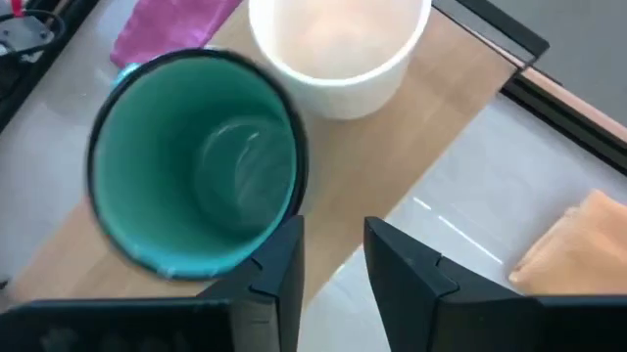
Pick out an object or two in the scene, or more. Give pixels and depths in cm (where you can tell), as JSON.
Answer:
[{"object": "teal mug", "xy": [196, 186], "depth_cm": 22.4}, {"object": "white mug", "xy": [337, 44]}]

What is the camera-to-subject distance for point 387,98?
0.215 meters

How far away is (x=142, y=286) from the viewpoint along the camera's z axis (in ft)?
0.824

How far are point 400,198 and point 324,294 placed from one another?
201mm

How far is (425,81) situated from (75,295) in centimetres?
32.5

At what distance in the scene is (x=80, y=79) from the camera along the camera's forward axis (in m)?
0.444

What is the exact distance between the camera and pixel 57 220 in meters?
0.437

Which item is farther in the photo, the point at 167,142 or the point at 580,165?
the point at 580,165

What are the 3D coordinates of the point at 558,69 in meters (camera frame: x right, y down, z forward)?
(0.276, -0.121, 0.353)

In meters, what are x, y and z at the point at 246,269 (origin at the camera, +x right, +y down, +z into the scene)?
(-0.014, 0.020, 0.069)

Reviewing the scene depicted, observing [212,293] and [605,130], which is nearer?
[212,293]

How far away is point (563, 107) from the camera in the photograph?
0.346 meters

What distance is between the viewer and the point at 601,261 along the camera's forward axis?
304 mm

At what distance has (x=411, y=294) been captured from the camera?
0.225 ft

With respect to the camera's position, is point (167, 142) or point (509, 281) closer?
point (167, 142)

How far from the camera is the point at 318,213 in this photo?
238mm

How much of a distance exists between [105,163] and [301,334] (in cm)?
31.2

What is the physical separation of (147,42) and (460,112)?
1.314 ft
